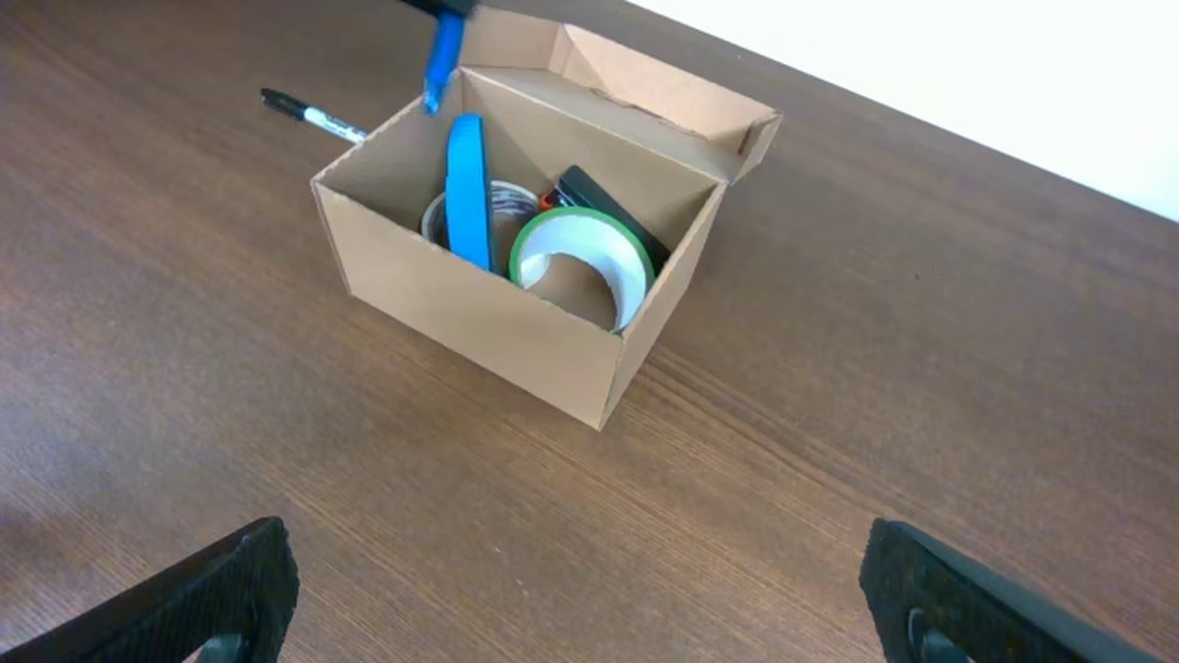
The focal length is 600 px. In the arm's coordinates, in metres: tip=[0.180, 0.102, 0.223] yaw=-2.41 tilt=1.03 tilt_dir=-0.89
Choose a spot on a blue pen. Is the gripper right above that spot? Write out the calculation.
Blue pen: at (448, 37)
Spot straight below the gripper: below the image
Gap right in the image ≈ -0.068 m
Gap up in the image ≈ 0.279 m
Image right, in the arm's axes = (cos(yaw), sin(yaw)) = (cos(-2.41), sin(-2.41)) = (-0.744, -0.668)
Image up, in the arm's axes = (-sin(yaw), cos(yaw)) = (0.668, -0.744)
Move = gap right × image right + gap up × image up = -0.068 × (-0.744, -0.668) + 0.279 × (0.668, -0.744) = (0.237, -0.162) m
Target = tip + move = (0.180, 0.102) + (0.237, -0.162) = (0.417, -0.060) m
Length of the move = √(0.237² + (-0.162)²) = 0.287 m
Lined up (within 0.02 m)? 0.287 ≥ 0.02, so no
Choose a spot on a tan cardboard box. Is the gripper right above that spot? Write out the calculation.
Tan cardboard box: at (595, 85)
Spot straight below the gripper: below the image
Gap right in the image ≈ 0.023 m
Gap up in the image ≈ 0.407 m
Image right, in the arm's axes = (cos(yaw), sin(yaw)) = (cos(-2.41), sin(-2.41)) = (-0.744, -0.668)
Image up, in the arm's axes = (-sin(yaw), cos(yaw)) = (0.668, -0.744)
Move = gap right × image right + gap up × image up = 0.023 × (-0.744, -0.668) + 0.407 × (0.668, -0.744) = (0.255, -0.318) m
Target = tip + move = (0.180, 0.102) + (0.255, -0.318) = (0.435, -0.216) m
Length of the move = √(0.255² + (-0.318)²) = 0.408 m
Lined up (within 0.02 m)? 0.408 ≥ 0.02, so no
